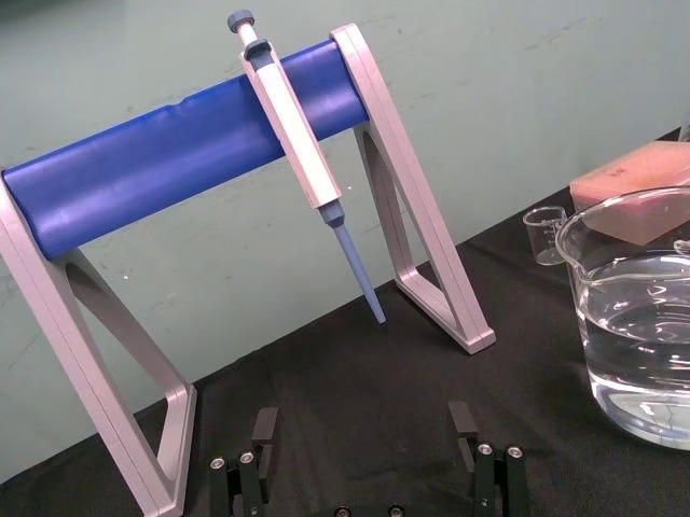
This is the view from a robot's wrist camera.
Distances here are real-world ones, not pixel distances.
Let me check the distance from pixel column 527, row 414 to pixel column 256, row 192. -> 22.3 inches
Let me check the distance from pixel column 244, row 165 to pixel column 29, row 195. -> 6.1 inches
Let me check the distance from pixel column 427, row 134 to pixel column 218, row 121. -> 21.8 inches
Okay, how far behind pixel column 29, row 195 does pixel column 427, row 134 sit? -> 19.5 inches
